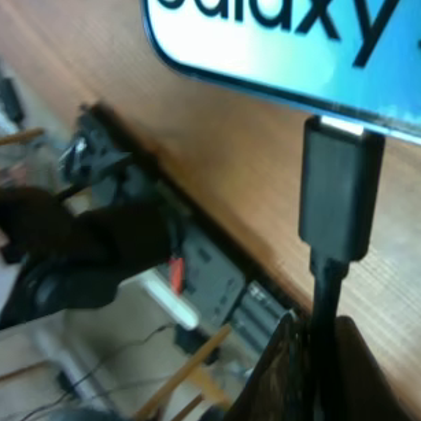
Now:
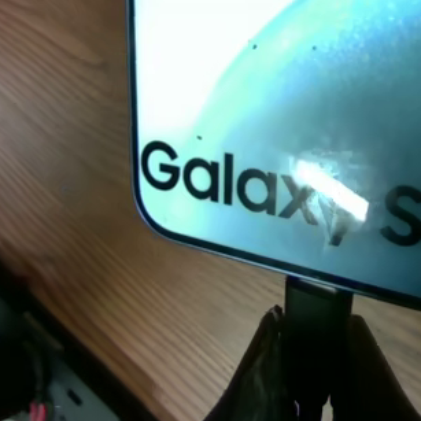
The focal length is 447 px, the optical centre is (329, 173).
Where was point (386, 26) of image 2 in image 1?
out of view
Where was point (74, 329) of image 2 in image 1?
[201, 198]
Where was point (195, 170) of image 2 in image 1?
moved
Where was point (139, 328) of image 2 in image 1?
[256, 197]
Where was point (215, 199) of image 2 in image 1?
moved
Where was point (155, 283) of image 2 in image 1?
[268, 155]
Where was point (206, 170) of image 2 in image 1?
moved
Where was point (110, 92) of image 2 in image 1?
out of view
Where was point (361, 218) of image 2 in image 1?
moved
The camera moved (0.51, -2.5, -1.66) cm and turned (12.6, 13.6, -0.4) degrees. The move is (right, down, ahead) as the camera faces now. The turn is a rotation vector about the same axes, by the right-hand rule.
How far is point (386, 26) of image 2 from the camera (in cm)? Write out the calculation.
Match in image 1: out of view, so can't triangulate
Estimated depth ≈ 6.4 cm
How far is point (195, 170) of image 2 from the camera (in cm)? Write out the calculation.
Match in image 1: it moved, so can't triangulate
Estimated depth ≈ 7.9 cm
